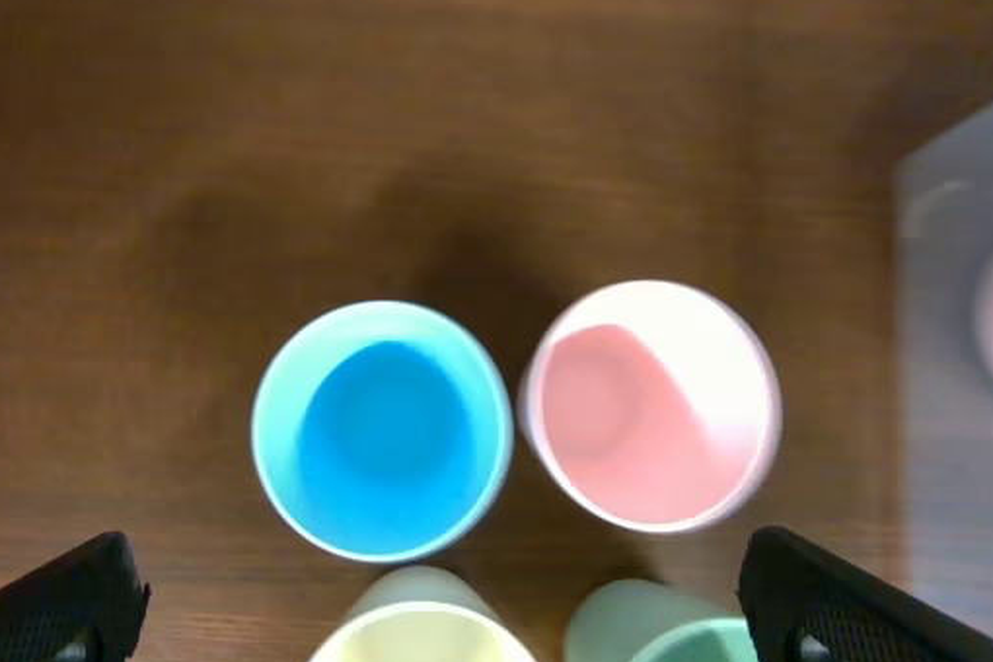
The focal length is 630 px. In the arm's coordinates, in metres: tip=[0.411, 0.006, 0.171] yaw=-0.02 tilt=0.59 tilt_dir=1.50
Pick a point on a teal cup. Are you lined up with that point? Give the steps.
Teal cup: at (651, 637)
Going straight down, the gripper lands at: (430, 474)
Offset right in the image: about 0.066 m
Offset up in the image: about -0.042 m
Image right, in the arm's axes = (cos(yaw), sin(yaw)) = (cos(-0.02), sin(-0.02)) = (1.000, -0.020)
Image up, in the arm's axes = (-sin(yaw), cos(yaw)) = (0.020, 1.000)
Move = offset right * image right + offset up * image up = 0.066 * (1.000, -0.020) + (-0.042) * (0.020, 1.000) = (0.065, -0.043) m
Target = tip + move = (0.411, 0.006) + (0.065, -0.043) = (0.476, -0.037) m
Length of the move = sqrt(0.065^2 + (-0.043)^2) = 0.078 m
Lined up (within 0.02 m)? 0.078 >= 0.02, so no
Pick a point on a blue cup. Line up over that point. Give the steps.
Blue cup: at (382, 405)
Going straight down, the gripper lands at: (430, 474)
Offset right in the image: about -0.022 m
Offset up in the image: about 0.030 m
Image right, in the arm's axes = (cos(yaw), sin(yaw)) = (cos(-0.02), sin(-0.02)) = (1.000, -0.020)
Image up, in the arm's axes = (-sin(yaw), cos(yaw)) = (0.020, 1.000)
Move = offset right * image right + offset up * image up = -0.022 * (1.000, -0.020) + 0.030 * (0.020, 1.000) = (-0.021, 0.030) m
Target = tip + move = (0.411, 0.006) + (-0.021, 0.030) = (0.390, 0.036) m
Length of the move = sqrt((-0.021)^2 + 0.030^2) = 0.037 m
Already lined up (within 0.02 m)? 0.037 >= 0.02, so no
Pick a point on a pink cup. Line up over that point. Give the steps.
Pink cup: at (651, 419)
Going straight down, the gripper lands at: (430, 474)
Offset right in the image: about 0.095 m
Offset up in the image: about 0.025 m
Image right, in the arm's axes = (cos(yaw), sin(yaw)) = (cos(-0.02), sin(-0.02)) = (1.000, -0.020)
Image up, in the arm's axes = (-sin(yaw), cos(yaw)) = (0.020, 1.000)
Move = offset right * image right + offset up * image up = 0.095 * (1.000, -0.020) + 0.025 * (0.020, 1.000) = (0.096, 0.023) m
Target = tip + move = (0.411, 0.006) + (0.096, 0.023) = (0.507, 0.029) m
Length of the move = sqrt(0.096^2 + 0.023^2) = 0.099 m
Already lined up (within 0.02 m)? 0.099 >= 0.02, so no
